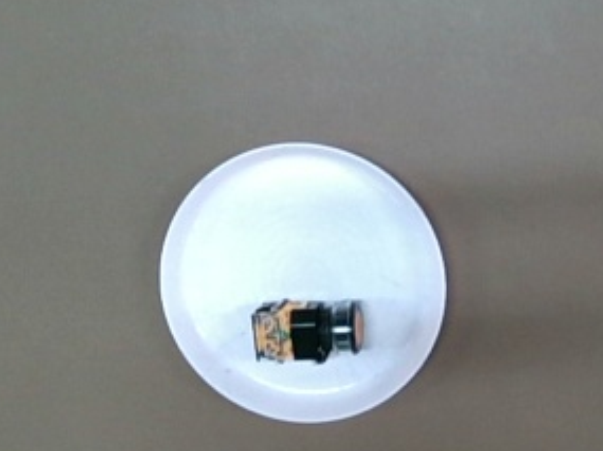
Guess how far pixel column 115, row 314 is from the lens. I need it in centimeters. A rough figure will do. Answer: 58 centimeters.
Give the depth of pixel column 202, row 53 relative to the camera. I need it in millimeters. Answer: 533 millimeters.
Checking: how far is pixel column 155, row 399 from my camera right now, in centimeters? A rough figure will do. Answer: 58 centimeters.
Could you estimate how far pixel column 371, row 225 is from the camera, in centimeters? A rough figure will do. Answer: 52 centimeters.
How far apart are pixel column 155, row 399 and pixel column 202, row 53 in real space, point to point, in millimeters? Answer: 237 millimeters.
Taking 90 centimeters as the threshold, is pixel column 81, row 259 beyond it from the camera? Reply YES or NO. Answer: NO.
